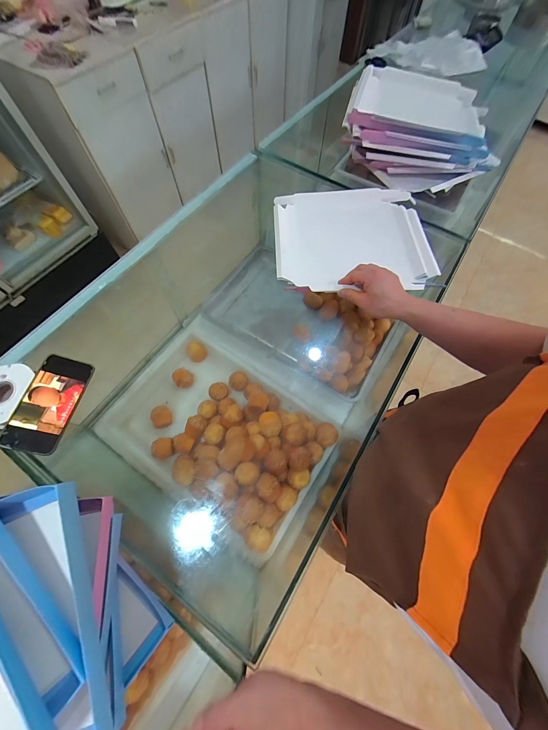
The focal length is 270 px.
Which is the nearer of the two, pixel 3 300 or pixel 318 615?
pixel 318 615

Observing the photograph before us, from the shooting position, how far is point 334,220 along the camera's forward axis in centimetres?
69.0

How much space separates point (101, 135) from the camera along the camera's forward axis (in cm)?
129.7

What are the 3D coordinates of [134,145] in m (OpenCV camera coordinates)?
(-0.747, -1.176, 1.427)

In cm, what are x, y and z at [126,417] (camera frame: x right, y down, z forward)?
(-41.8, 14.9, 75.8)

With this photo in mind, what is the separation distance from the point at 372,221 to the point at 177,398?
743mm

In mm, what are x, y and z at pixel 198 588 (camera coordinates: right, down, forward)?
(-169, 501, 599)

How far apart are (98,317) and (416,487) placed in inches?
67.02

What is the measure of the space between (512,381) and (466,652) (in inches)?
8.32

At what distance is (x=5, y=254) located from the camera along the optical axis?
55.49 inches

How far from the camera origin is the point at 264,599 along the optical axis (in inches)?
24.12

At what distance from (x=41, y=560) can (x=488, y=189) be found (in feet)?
6.070

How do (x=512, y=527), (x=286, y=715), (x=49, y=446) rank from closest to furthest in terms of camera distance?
(x=512, y=527), (x=286, y=715), (x=49, y=446)

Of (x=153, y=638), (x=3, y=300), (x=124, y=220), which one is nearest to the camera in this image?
(x=153, y=638)

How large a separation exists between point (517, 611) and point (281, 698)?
281 millimetres

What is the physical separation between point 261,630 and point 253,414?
465 mm

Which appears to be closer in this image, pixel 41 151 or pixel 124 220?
pixel 41 151

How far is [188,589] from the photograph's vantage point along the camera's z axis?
59.0cm

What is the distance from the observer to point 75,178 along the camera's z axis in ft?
4.808

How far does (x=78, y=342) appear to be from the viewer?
136.6 centimetres

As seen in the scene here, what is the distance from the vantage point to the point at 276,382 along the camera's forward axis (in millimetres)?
821

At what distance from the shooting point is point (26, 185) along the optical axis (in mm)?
1279

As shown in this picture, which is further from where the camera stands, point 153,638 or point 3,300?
point 3,300
